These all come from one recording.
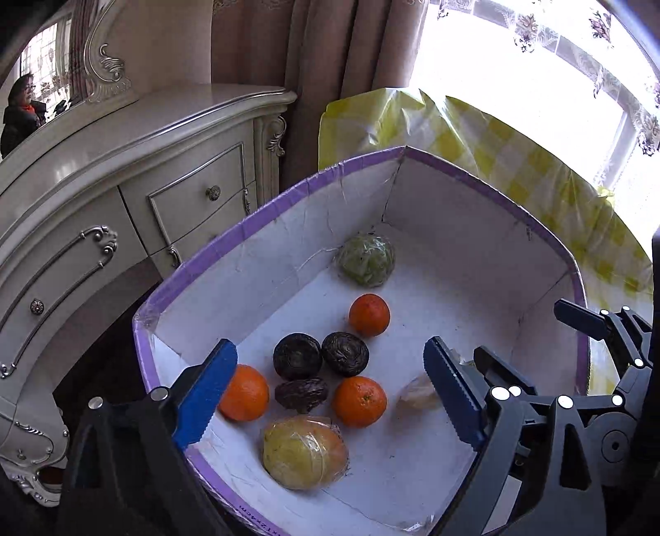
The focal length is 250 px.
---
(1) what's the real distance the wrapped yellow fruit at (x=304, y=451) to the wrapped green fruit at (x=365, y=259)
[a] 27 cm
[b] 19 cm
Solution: b
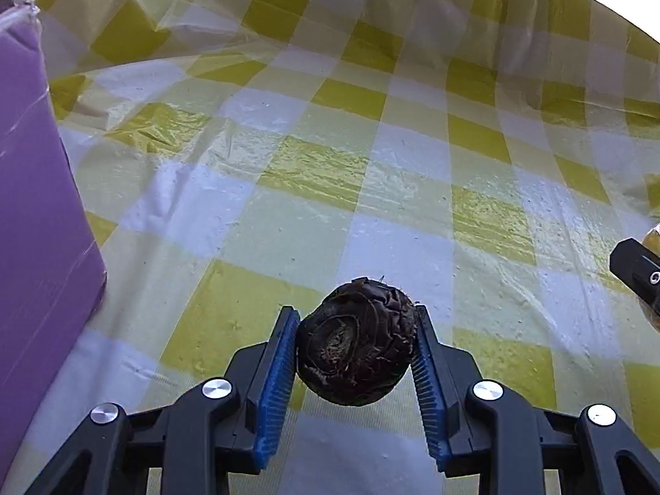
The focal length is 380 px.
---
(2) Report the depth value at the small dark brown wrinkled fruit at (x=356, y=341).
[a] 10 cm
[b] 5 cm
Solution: a
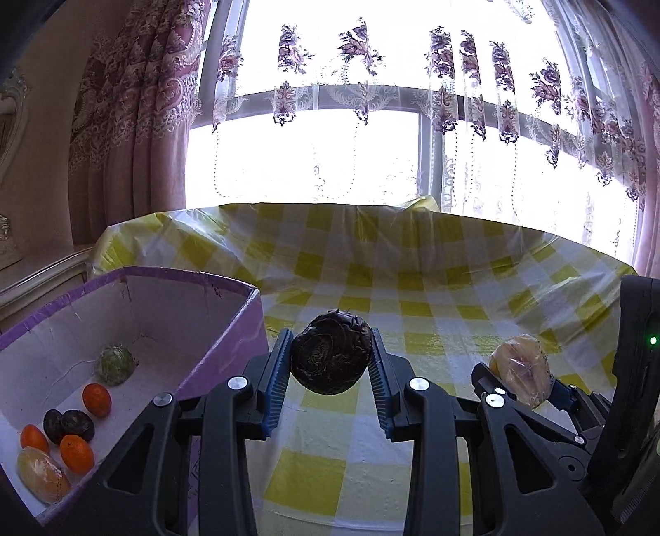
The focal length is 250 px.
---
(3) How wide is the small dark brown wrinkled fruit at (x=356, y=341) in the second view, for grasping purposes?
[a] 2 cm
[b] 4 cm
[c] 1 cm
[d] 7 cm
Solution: b
